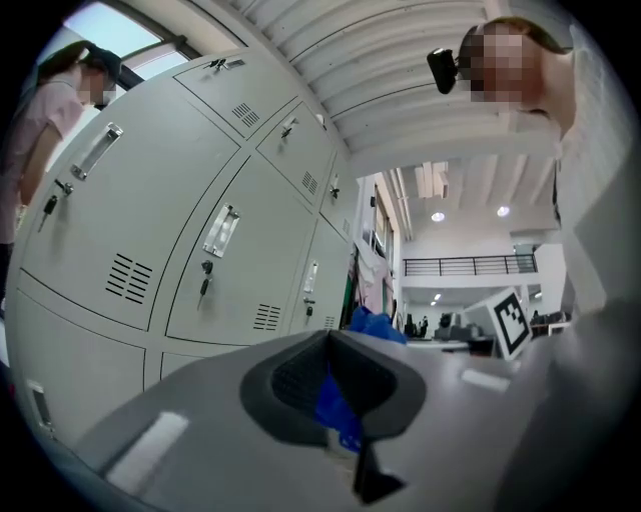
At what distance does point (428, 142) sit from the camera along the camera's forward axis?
44.09 inches

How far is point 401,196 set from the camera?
480.2 cm

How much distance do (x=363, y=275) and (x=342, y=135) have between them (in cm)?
162.2

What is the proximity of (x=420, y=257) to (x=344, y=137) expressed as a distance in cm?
598.5

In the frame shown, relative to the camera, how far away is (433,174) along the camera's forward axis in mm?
3896

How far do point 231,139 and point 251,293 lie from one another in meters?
0.363

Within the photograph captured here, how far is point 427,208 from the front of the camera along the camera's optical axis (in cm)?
512.3

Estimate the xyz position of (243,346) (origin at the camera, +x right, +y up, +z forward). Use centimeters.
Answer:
(-17.3, -20.1, 28.4)

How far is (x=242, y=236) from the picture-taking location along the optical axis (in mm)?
305

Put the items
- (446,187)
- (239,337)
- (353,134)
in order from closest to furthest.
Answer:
(239,337)
(353,134)
(446,187)

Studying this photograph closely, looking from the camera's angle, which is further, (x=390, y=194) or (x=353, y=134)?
(x=390, y=194)

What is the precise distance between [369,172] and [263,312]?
73.81 inches

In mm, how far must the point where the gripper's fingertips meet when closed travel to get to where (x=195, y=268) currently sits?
263

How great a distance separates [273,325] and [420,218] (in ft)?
23.573

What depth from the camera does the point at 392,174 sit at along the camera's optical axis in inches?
161.47

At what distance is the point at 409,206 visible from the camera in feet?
17.488

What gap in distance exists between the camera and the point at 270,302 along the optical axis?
355 millimetres

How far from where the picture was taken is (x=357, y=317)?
14.7 cm

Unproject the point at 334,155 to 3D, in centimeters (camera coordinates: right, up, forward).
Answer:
(5.8, 49.2, 65.4)

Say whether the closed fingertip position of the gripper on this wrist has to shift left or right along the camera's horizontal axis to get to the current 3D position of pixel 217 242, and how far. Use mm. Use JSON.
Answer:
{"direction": "left", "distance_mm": 211}

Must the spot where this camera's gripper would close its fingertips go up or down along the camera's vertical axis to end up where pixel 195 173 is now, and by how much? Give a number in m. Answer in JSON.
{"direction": "up", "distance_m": 0.212}

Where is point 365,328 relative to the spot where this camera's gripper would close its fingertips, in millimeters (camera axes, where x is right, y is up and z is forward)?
(30, -11, 14)

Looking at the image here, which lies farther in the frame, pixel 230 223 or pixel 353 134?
pixel 353 134

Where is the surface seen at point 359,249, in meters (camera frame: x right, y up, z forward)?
(0.346, 0.064, 1.385)

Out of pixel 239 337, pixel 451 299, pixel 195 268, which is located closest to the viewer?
pixel 195 268

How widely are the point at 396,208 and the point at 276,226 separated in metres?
5.816

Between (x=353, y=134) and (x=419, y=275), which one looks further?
(x=419, y=275)
